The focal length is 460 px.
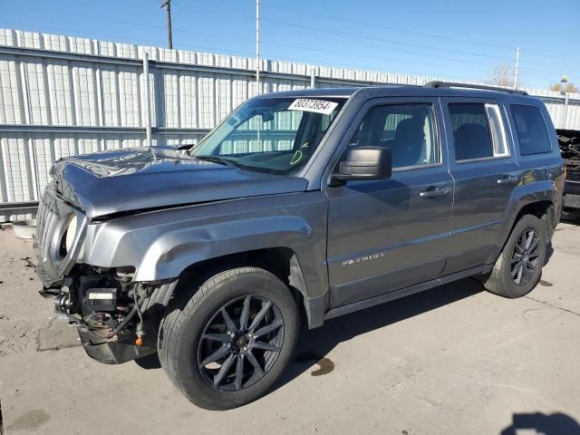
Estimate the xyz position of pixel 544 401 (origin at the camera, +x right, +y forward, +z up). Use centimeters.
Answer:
(172, 310, -125)

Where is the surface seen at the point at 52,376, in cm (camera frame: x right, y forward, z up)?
(-167, 322, -111)

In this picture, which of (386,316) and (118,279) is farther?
(386,316)

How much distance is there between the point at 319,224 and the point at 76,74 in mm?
6157

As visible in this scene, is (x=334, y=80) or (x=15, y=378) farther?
(x=334, y=80)

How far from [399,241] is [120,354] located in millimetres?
2079

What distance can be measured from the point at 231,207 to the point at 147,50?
6239 millimetres

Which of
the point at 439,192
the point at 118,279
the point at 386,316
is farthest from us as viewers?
the point at 386,316

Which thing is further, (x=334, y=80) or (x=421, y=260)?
(x=334, y=80)

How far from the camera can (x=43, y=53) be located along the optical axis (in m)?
7.02

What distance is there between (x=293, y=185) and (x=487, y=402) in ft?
6.41

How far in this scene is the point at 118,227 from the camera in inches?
93.9

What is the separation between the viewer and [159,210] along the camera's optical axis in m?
2.54

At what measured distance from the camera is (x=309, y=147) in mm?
3201

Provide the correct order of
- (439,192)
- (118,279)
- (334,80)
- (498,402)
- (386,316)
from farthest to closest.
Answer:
(334,80), (386,316), (439,192), (498,402), (118,279)

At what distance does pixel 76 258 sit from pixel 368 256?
1.92m

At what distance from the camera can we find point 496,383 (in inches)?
130

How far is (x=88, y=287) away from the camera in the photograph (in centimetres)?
252

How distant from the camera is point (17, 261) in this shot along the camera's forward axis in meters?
5.52

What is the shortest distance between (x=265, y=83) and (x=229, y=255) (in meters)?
7.11

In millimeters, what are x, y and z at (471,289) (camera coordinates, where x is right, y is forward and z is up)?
(2043, 5164, -810)

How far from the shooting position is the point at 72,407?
2.90 meters

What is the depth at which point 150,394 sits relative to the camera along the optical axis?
3.06 meters
